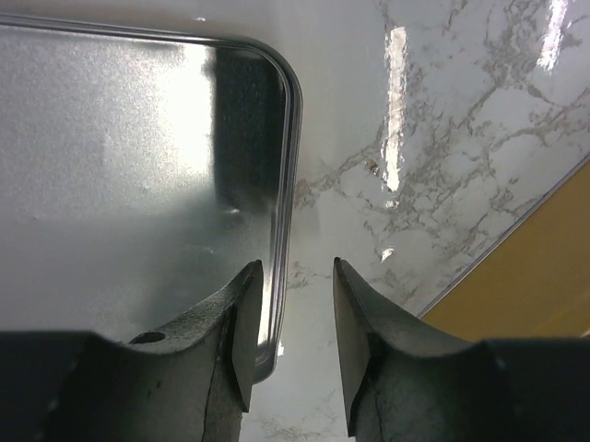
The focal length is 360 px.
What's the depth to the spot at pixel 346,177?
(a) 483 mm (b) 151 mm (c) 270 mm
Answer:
(b)
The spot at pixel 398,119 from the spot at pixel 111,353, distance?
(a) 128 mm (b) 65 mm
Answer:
(a)
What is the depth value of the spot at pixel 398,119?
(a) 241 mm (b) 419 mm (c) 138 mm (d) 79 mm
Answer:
(c)
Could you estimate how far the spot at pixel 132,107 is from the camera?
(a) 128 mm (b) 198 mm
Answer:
(a)
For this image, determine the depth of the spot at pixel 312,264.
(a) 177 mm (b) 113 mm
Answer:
(a)
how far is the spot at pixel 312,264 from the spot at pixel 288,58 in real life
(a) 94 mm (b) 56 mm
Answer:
(a)
